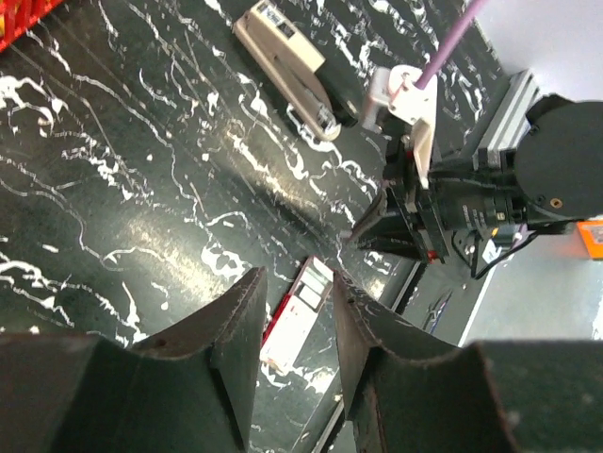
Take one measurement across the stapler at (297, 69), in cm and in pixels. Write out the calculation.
Real span: about 5.5 cm
Endpoints: (276, 86), (319, 52)
Span in the image = sqrt((319 - 276)^2 + (86 - 52)^2) = 55 px
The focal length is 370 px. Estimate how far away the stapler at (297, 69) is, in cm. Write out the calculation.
Depth = focal length * real span / span in the image = 370 * 5.5 / 55 = 37.0 cm
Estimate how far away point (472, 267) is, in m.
0.53
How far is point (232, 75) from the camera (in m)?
0.35
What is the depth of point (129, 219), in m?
0.30
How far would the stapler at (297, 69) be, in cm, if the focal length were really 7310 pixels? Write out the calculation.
Depth = focal length * real span / span in the image = 7310 * 5.5 / 55 = 731.0 cm
